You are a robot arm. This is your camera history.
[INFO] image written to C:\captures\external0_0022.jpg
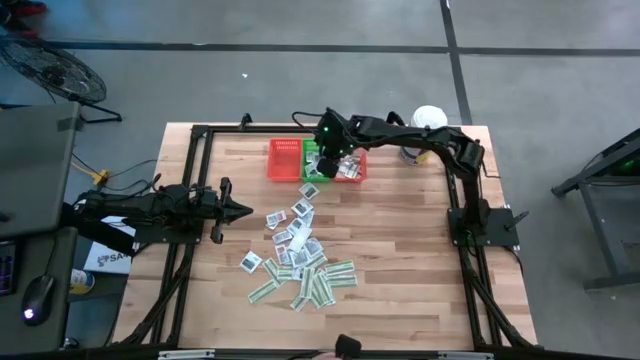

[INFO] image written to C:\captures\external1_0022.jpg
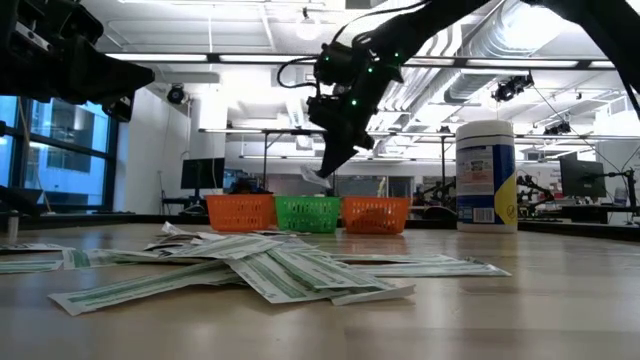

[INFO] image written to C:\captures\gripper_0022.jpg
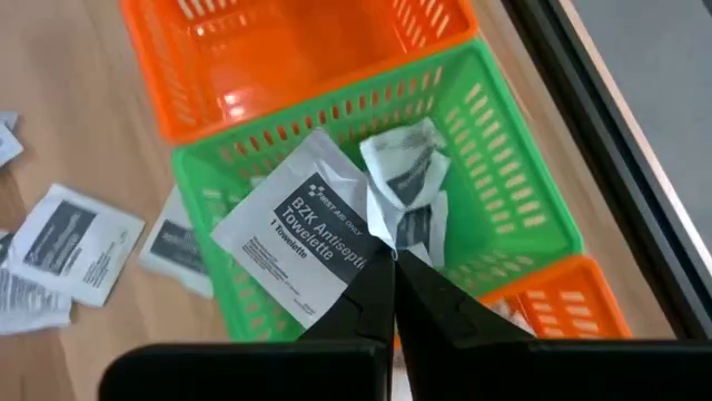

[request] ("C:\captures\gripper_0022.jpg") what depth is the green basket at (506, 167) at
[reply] About 7.0 inches from the camera.
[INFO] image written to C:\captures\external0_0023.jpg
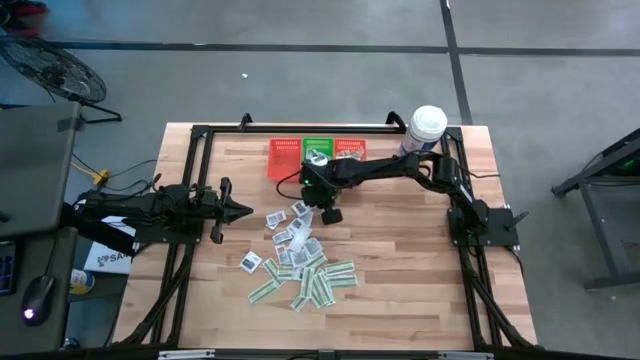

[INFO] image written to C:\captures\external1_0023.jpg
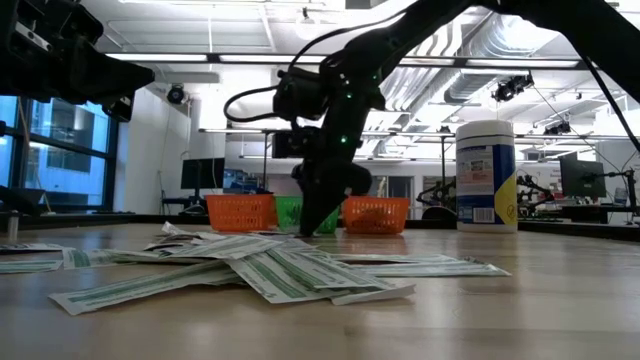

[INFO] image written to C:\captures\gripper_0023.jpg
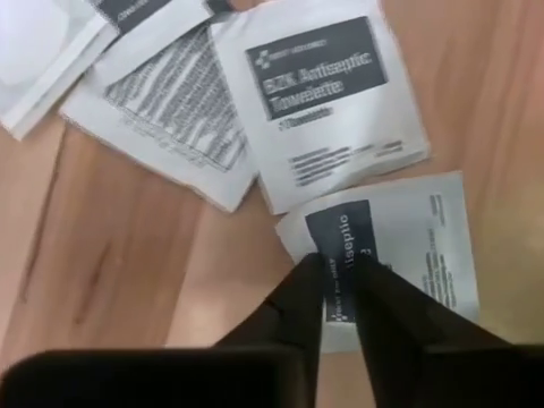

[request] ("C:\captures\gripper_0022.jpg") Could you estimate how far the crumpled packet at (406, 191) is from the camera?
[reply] Roughly 7.8 inches.
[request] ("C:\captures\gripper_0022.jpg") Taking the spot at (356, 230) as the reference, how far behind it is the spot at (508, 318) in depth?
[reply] 3.2 inches, approximately.
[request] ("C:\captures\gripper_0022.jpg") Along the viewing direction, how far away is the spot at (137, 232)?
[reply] It's roughly 8.0 inches from the lens.
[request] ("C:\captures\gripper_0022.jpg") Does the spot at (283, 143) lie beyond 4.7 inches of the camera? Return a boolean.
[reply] True
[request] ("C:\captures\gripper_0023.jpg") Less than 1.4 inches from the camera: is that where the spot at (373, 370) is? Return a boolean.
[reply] False
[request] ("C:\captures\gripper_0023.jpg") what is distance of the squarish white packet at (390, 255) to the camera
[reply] Looks like 4.0 inches.
